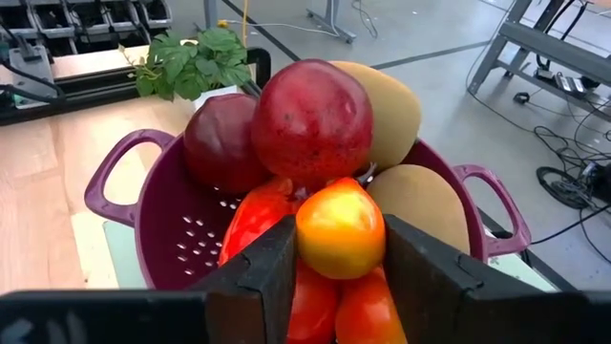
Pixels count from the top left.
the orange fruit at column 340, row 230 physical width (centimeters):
3
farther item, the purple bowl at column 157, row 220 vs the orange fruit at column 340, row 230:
purple bowl
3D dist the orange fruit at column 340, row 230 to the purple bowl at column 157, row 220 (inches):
3
